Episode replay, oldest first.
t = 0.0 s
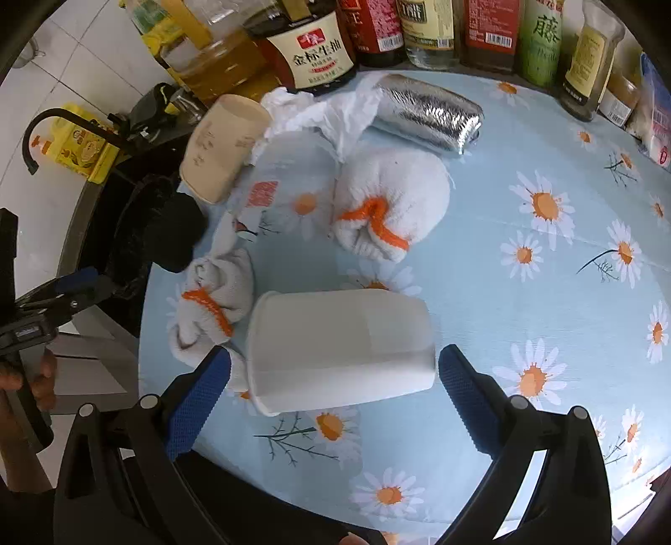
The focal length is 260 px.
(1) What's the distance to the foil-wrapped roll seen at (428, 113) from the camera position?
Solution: 0.147 meters
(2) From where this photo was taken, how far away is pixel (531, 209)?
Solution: 0.151 meters
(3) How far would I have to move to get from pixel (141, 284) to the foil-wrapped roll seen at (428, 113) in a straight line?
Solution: 0.436 meters
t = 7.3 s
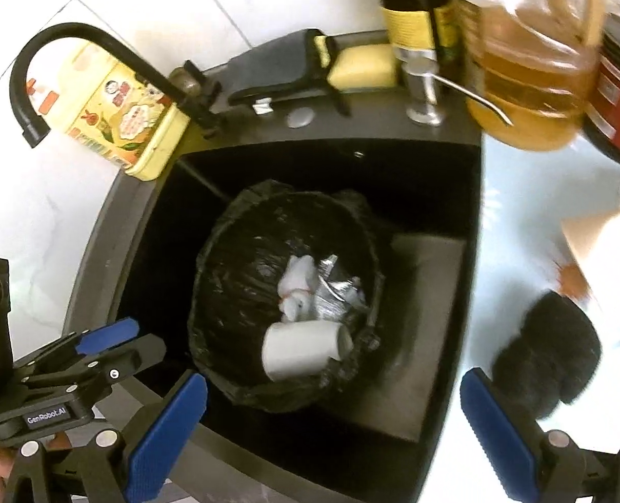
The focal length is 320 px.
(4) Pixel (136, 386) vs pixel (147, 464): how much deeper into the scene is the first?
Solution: 0.239 meters
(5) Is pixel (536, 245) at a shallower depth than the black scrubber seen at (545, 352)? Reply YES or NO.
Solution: NO
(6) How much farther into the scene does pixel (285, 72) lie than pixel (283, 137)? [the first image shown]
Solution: 0.029 meters
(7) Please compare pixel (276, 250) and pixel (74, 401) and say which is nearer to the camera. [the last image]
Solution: pixel (74, 401)
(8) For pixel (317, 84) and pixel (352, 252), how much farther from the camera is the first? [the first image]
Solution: 0.050 meters
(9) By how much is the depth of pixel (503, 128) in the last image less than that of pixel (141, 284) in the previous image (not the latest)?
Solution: 0.120 meters
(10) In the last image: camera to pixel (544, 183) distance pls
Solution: 0.197 meters
